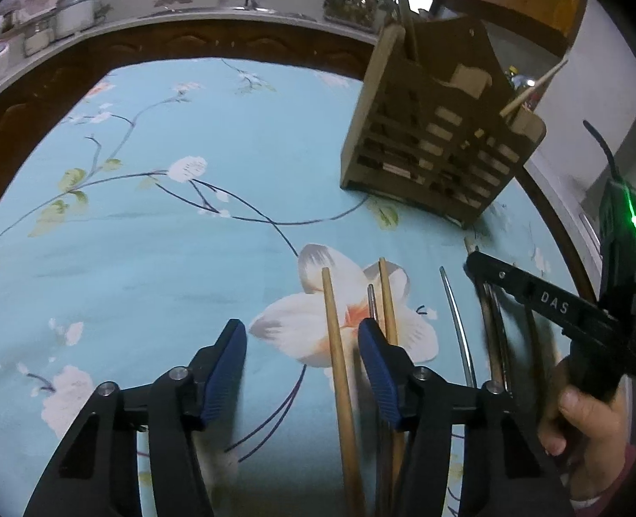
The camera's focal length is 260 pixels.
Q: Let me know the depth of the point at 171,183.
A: Somewhere near 16.3cm.
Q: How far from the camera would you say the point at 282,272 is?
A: The depth is 15.1cm.
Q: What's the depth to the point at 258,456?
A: Its depth is about 9.3cm.
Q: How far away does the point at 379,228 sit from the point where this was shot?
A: Its depth is about 19.4cm.
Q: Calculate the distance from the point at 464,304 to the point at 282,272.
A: Just about 14.0cm.
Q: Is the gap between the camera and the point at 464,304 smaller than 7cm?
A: no
